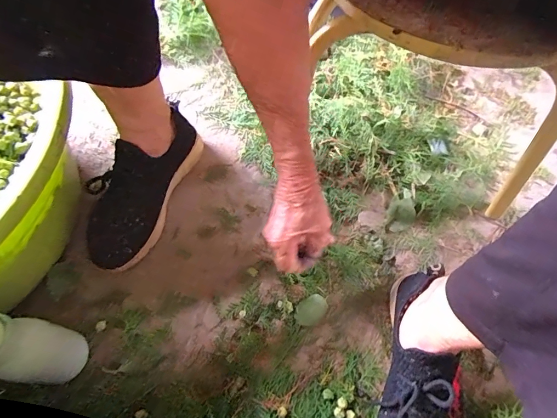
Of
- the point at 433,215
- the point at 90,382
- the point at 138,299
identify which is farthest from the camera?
the point at 433,215

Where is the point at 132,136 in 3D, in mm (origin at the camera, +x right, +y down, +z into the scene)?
(-173, -86, 438)

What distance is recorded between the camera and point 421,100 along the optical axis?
0.578 meters

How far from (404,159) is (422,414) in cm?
32.8

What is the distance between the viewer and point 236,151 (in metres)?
0.565

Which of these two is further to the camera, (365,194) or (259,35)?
(365,194)

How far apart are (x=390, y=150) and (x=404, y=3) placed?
0.268m

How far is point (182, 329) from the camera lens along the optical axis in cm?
44.5

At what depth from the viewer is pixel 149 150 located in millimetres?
450

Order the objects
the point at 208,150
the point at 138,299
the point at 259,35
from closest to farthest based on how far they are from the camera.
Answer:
the point at 259,35, the point at 138,299, the point at 208,150

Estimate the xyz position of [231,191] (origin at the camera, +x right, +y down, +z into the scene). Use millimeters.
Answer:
(-68, -25, 534)

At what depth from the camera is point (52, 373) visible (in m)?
0.377

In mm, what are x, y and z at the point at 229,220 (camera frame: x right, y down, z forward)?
(-68, 16, 511)

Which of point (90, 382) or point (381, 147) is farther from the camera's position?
point (381, 147)

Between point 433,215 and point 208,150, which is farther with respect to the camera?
point 208,150

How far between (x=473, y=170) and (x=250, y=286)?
368mm

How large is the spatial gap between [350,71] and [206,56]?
253mm

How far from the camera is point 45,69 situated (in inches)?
13.33

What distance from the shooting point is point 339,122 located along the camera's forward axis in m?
0.528

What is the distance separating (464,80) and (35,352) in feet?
2.348

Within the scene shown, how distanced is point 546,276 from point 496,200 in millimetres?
290

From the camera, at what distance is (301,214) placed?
37.5 centimetres

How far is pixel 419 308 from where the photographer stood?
1.234ft
